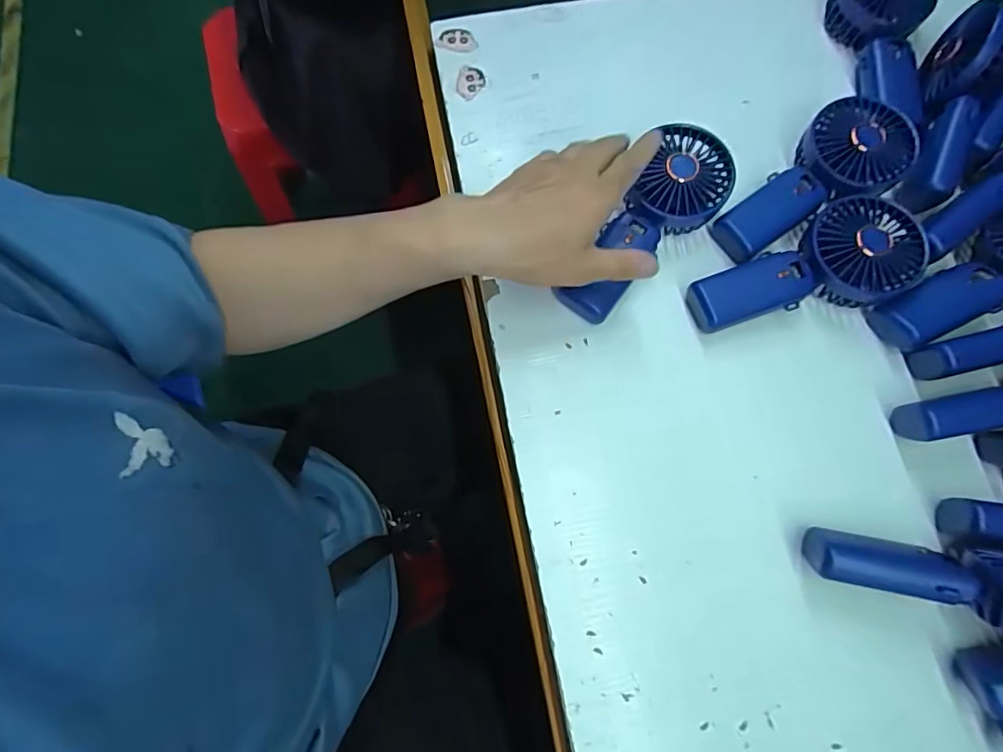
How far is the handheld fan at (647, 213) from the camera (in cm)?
43.0
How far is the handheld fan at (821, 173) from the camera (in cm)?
42.9
